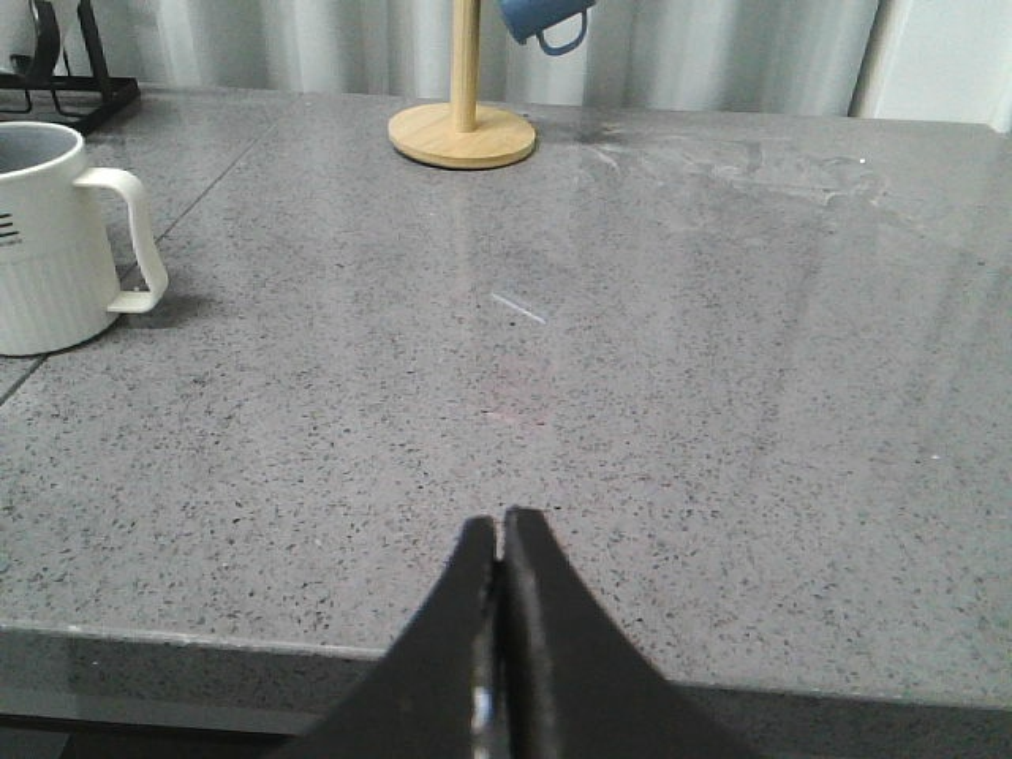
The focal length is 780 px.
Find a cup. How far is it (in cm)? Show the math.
Pixel: (60, 296)
Edges: (83, 147), (83, 340)
Size in pixels = 340 − 147 = 193 px
Real size ≈ 9.8 cm
Distance = focal length × real size / size in pixels = 780 × 9.8 / 193 = 39.6 cm
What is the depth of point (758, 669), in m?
0.27
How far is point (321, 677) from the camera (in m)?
0.27
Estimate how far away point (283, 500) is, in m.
0.32
